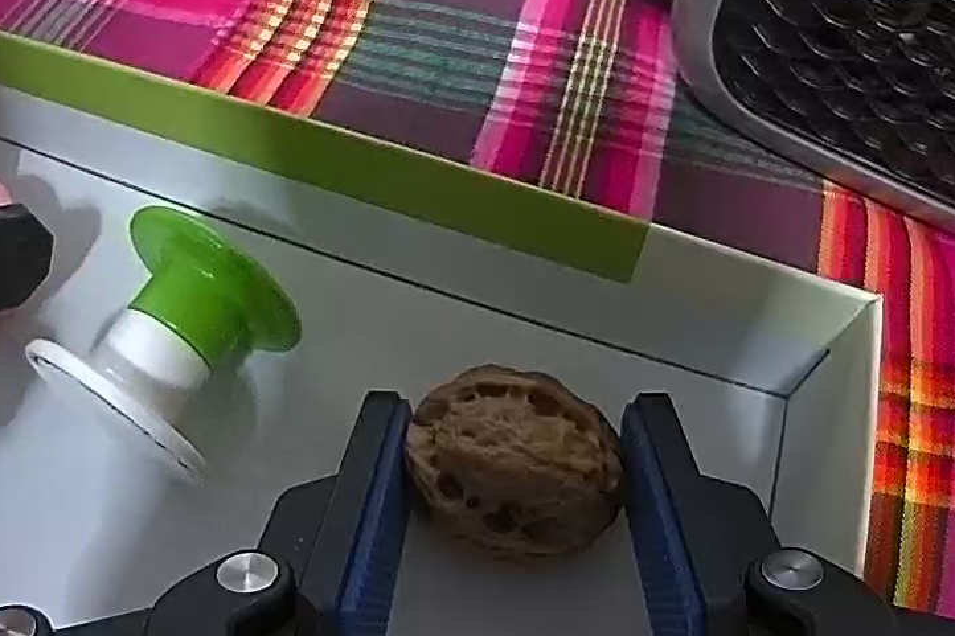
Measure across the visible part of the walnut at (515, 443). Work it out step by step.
Actual size ≈ 2.7 cm
Edge pixels: (515, 369), (515, 561)
Apparent size = 561 − 369 = 192 px
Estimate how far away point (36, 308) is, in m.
0.135
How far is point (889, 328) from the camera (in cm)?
15.0
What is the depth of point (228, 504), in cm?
11.9
